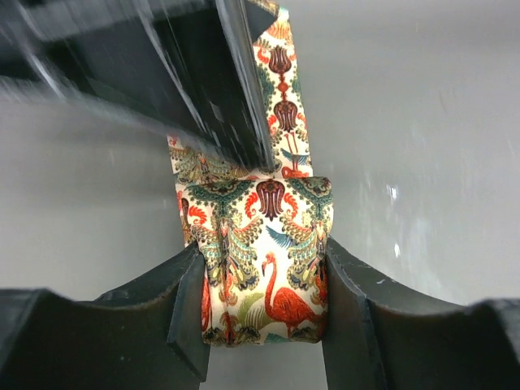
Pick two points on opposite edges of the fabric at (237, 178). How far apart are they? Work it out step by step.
True size ≈ 5.6 cm
Opposite edges: (175, 189), (311, 166)
Size in pixels = √((311 - 175)² + (189 - 166)²) = 138 px
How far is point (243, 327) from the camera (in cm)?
10.5
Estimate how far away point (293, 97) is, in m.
0.141
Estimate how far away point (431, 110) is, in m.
0.173
